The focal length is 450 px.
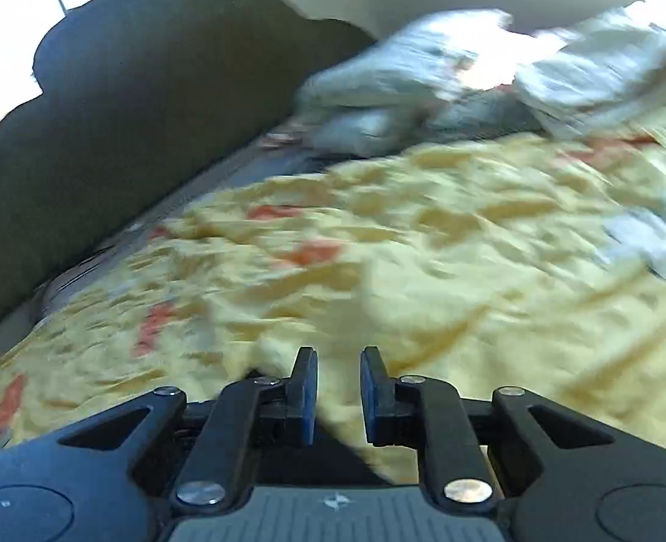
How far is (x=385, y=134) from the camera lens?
0.741 metres

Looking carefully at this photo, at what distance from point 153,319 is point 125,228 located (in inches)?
39.74

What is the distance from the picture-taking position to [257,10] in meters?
1.621

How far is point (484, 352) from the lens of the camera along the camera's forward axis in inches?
7.66

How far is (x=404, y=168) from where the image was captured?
1.648ft

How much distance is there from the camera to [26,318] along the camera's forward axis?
1.281 m

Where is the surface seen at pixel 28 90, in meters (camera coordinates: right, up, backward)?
(-1.079, 0.622, -1.244)

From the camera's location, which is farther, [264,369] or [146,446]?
[264,369]

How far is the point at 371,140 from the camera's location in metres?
0.746

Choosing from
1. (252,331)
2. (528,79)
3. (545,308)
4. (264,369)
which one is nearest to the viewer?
(545,308)

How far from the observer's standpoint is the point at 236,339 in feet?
1.069

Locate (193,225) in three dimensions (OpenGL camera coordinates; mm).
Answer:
(-220, 70, -693)

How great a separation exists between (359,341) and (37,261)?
1432mm

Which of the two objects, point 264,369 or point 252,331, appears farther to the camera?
point 252,331

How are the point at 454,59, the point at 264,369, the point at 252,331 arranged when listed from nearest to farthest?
1. the point at 264,369
2. the point at 252,331
3. the point at 454,59

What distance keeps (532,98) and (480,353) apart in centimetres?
42.8

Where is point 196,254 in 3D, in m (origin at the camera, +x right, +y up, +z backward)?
(-0.164, 0.019, -0.528)

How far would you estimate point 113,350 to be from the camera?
444mm

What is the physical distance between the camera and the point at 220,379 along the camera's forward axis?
301mm

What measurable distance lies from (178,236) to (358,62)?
17.91 inches

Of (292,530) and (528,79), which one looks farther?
(528,79)

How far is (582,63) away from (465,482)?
1.970ft

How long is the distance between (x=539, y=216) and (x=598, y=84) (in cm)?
25.2
